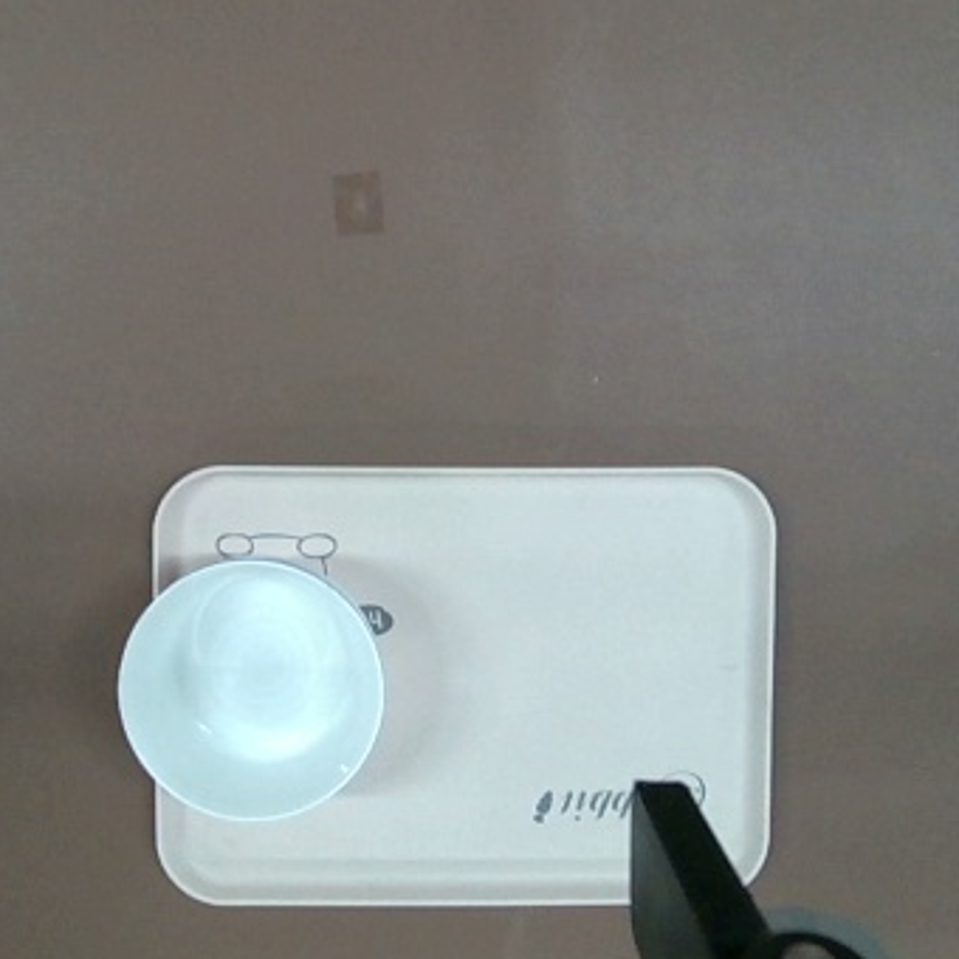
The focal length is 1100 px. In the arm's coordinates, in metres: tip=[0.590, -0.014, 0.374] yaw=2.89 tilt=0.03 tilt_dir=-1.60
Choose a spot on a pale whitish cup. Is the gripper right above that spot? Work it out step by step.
Pale whitish cup: at (249, 689)
Going straight down, the gripper lands at: (367, 476)
Error right in the picture ≈ -0.059 m
Error up in the picture ≈ -0.101 m
Picture right, in the arm's axes = (cos(yaw), sin(yaw)) = (cos(2.89), sin(2.89)) = (-0.969, 0.249)
Picture up, in the arm's axes = (-sin(yaw), cos(yaw)) = (-0.249, -0.969)
Move = error right × picture right + error up × picture up = -0.059 × (-0.969, 0.249) + (-0.101) × (-0.249, -0.969) = (0.082, 0.083) m
Target = tip + move = (0.590, -0.014) + (0.082, 0.083) = (0.672, 0.069) m
Distance to move = √(0.082² + 0.083²) = 0.117 m
Lined up (within 0.02 m)? 0.117 ≥ 0.02, so no
